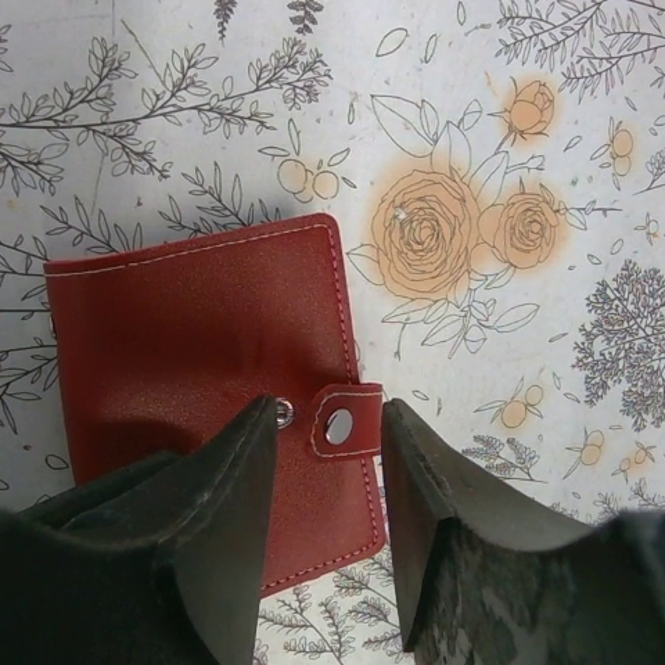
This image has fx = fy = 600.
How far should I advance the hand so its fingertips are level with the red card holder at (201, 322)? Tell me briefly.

1.8 centimetres from the fingertips.

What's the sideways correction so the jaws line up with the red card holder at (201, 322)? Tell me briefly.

Best guess: 3.2 centimetres left.

